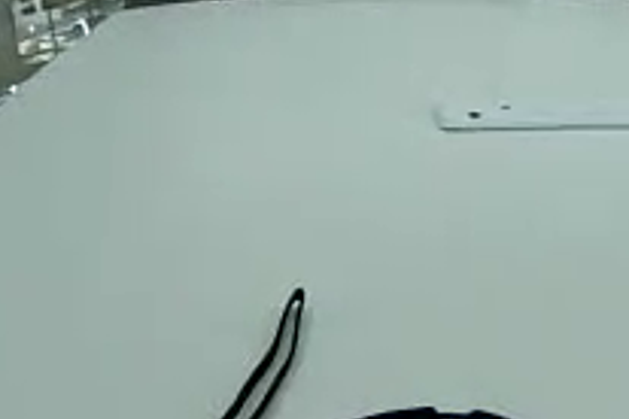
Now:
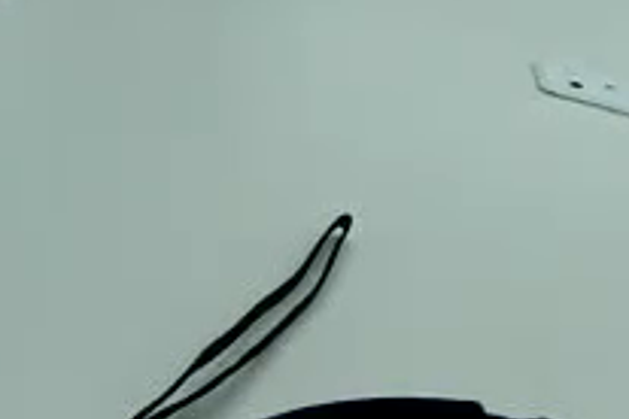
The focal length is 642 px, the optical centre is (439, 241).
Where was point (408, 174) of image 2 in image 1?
[345, 239]
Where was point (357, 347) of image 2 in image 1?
[342, 392]
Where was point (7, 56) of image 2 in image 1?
out of view
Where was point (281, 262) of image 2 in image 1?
[257, 341]
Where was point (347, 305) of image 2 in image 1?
[320, 364]
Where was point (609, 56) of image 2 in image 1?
[504, 74]
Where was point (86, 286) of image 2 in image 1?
[108, 402]
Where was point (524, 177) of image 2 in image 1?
[444, 213]
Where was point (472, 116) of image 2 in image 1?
[389, 170]
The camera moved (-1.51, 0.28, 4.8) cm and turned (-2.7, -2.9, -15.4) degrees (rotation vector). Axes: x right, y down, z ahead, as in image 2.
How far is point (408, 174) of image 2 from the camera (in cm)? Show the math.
Match in image 1: (345, 239)
Lens distortion: small
Corrected for the turn = (345, 239) rotated by (2.7, 2.9, 15.4) degrees = (385, 189)
Shift in x = 385 − 408 = -23 px
Pixels from centre = 385 − 439 = -54 px
Depth = (focal length × move right − pixels from centre × move ahead) ÷ shift = (642 × (-1.51) − (-54) × 4.8) ÷ (-23) = (-969.42 − (-259.2)) ÷ (-23) = -710.22 ÷ (-23) = 30.9 cm
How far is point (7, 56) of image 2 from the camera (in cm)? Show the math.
Match in image 1: out of view, so can't triangulate
Depth by eye ≈ 32.0 cm
